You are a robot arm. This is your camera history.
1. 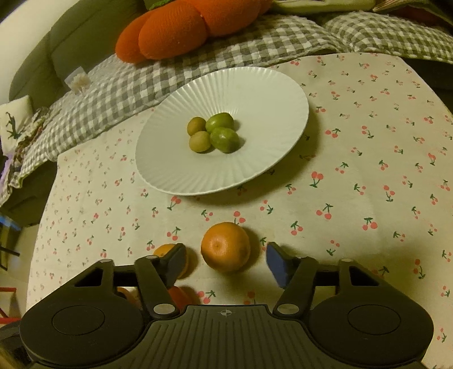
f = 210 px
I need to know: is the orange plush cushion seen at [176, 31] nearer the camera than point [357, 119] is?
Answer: No.
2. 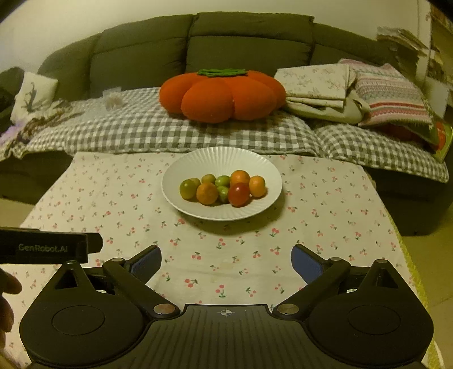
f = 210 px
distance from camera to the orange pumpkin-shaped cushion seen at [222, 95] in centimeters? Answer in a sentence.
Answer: It's 47cm away.
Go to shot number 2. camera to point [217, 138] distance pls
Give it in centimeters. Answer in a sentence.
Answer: The depth is 51cm.
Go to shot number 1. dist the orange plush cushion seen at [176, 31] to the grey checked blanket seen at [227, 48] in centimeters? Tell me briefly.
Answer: Estimated: 10cm.
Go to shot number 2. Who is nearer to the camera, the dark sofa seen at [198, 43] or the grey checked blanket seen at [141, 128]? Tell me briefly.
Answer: Going with the grey checked blanket.
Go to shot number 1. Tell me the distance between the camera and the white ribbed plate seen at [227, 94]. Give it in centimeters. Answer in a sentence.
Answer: The white ribbed plate seen at [227, 94] sits about 28cm away.
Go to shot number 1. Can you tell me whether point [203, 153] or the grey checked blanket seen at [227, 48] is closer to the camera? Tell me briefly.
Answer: Point [203, 153], it seems.
